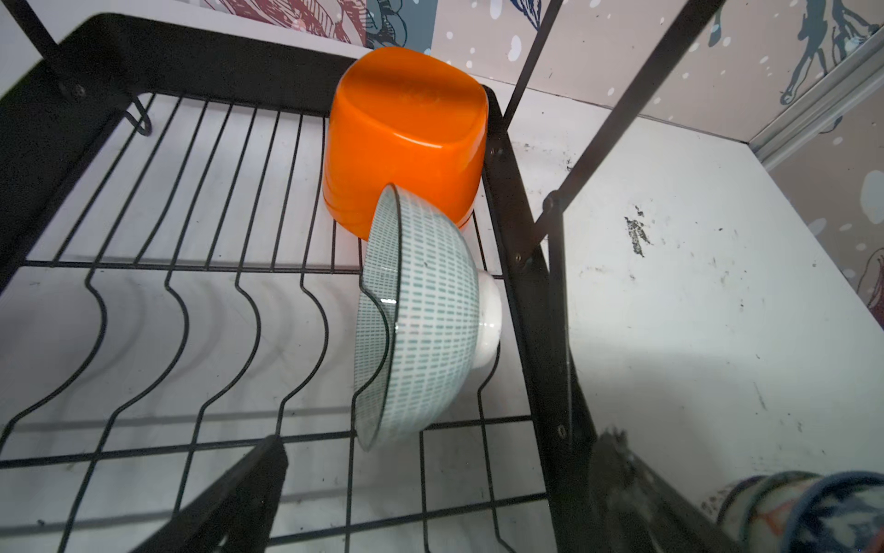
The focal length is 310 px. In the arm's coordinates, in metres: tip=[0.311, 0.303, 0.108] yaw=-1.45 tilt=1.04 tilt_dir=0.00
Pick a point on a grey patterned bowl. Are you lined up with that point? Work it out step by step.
Grey patterned bowl: at (437, 298)
Going straight down, the gripper lands at: (403, 464)
Gap right in the image ≈ -0.002 m
Gap up in the image ≈ 0.043 m
Image right, in the arm's axes = (cos(yaw), sin(yaw)) = (cos(-1.45), sin(-1.45)) = (0.121, -0.993)
Image up, in the arm's axes = (-sin(yaw), cos(yaw)) = (0.993, 0.121)
Move = gap right × image right + gap up × image up = -0.002 × (0.121, -0.993) + 0.043 × (0.993, 0.121) = (0.042, 0.007) m
New position = tip + move = (0.311, 0.303) + (0.042, 0.007) = (0.353, 0.310) m
Distance to move = √(0.042² + 0.007²) = 0.043 m
Lined up (within 0.02 m)? 0.043 ≥ 0.02, so no
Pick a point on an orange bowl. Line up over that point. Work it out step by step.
Orange bowl: at (410, 108)
Going straight down, the gripper lands at: (403, 464)
Gap right in the image ≈ -0.016 m, ignoring height (the point only appears right of the landing spot because of the viewpoint)
Gap up in the image ≈ 0.156 m
Image right, in the arm's axes = (cos(yaw), sin(yaw)) = (cos(-1.45), sin(-1.45)) = (0.121, -0.993)
Image up, in the arm's axes = (-sin(yaw), cos(yaw)) = (0.993, 0.121)
Move = gap right × image right + gap up × image up = -0.016 × (0.121, -0.993) + 0.156 × (0.993, 0.121) = (0.153, 0.035) m
New position = tip + move = (0.311, 0.303) + (0.153, 0.035) = (0.464, 0.338) m
Distance to move = √(0.153² + 0.035²) = 0.157 m
Lined up before moving (within 0.02 m)? 0.157 ≥ 0.02, so no
